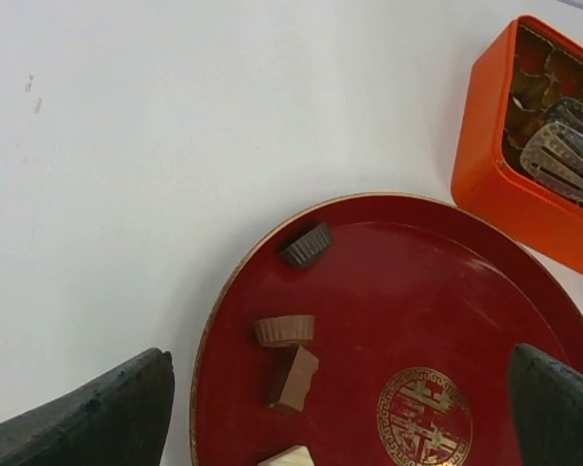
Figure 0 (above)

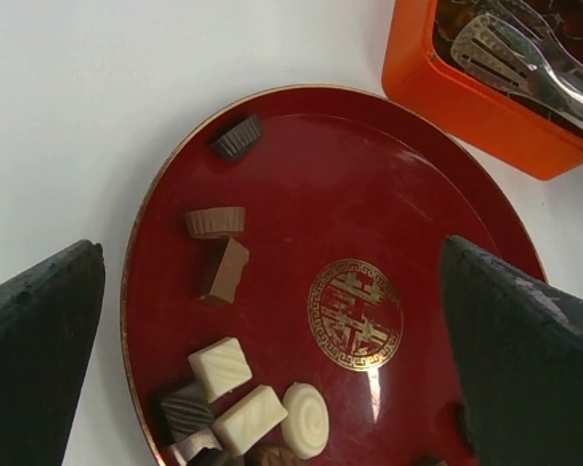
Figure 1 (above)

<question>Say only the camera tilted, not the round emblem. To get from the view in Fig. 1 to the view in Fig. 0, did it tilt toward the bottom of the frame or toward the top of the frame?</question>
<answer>toward the top of the frame</answer>
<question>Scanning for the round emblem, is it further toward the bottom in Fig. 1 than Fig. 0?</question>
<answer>no</answer>
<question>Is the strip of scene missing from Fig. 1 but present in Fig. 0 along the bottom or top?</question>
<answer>top</answer>
